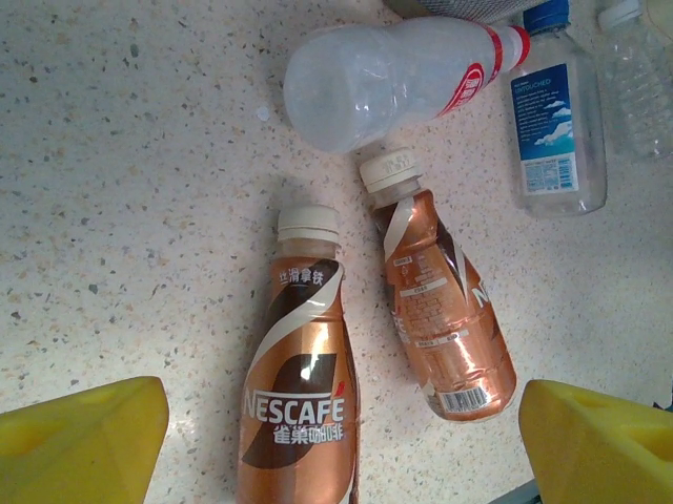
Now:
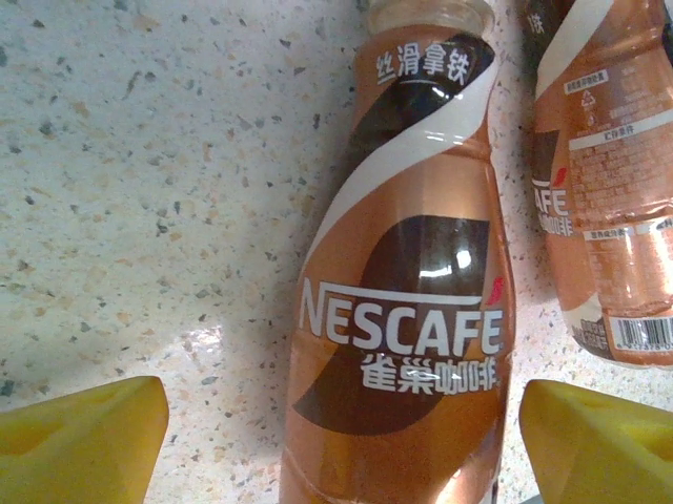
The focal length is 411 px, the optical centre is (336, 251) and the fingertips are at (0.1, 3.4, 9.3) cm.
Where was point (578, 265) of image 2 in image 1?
[418, 360]
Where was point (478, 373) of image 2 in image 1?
[332, 431]
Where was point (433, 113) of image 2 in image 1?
[306, 302]
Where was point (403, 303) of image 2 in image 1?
[292, 399]
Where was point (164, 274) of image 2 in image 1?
[168, 388]
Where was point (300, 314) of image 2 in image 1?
[244, 407]
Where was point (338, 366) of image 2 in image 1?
[262, 433]
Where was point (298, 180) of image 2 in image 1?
[243, 326]
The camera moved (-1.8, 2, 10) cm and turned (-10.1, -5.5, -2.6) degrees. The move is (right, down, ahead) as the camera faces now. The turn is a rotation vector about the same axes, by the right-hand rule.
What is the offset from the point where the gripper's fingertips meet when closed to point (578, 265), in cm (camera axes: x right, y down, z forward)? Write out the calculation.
In image 1: (418, 360)
Lens distortion: small
Corrected for the turn = (418, 360) rotated by (10.1, 5.5, 2.6) degrees = (453, 291)
Disparity in x = 453 − 578 = -125 px
Pixels from centre = 453 − 336 = 117 px
Depth = (focal length × move right − pixels from centre × move ahead) / disparity = (411 × (-1.8) − 117 × 10) / (-125) = (-739.8 − 1170) / (-125) = -1909.8 / (-125) = 15.3 cm
Right of the camera = (x − centre x) × depth / focal length = (578 − 336) × 15.3 / 411 = 9.0 cm
Down from the camera = (y − centre y) × depth / focal length = (265 − 251) × 15.3 / 411 = 0.5 cm
Offset = (right, down, depth) − fingertips = (9.0, 0.5, 15.3) − (0.1, 3.4, 9.3) = (8.9, -2.9, 6.0) cm
Is that point where the fingertips would close? no
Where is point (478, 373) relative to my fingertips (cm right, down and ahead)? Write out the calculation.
In image 1: (332, 431)
Lens distortion: small
Corrected for the turn = (332, 431) rotated by (10.1, 5.5, 2.6) degrees = (365, 351)
Disparity in x = 365 − 478 = -113 px
Pixels from centre = 365 − 336 = 29 px
Depth = (focal length × move right − pixels from centre × move ahead) / disparity = (411 × (-1.8) − 29 × 10) / (-113) = (-739.8 − 290) / (-113) = -1029.8 / (-113) = 9.1 cm
Right of the camera = (x − centre x) × depth / focal length = (478 − 336) × 9.1 / 411 = 3.1 cm
Down from the camera = (y − centre y) × depth / focal length = (373 − 251) × 9.1 / 411 = 2.7 cm
Offset = (right, down, depth) − fingertips = (3.1, 2.7, 9.1) − (0.1, 3.4, 9.3) = (3.0, -0.7, -0.2) cm
Is that point where the fingertips would close? maybe
